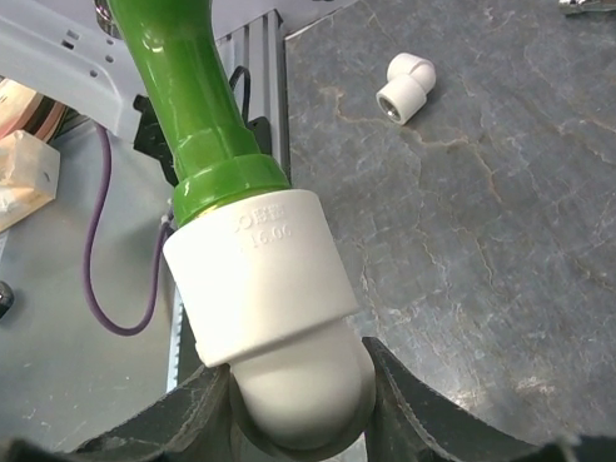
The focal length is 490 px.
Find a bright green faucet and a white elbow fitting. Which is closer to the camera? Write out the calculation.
Bright green faucet: at (162, 16), depth ≈ 10.9 cm
White elbow fitting: at (410, 73), depth ≈ 44.1 cm
Comparison: 10.9 < 44.1
Answer: bright green faucet
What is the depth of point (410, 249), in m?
0.397
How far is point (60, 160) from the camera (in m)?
0.750
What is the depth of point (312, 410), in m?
0.110
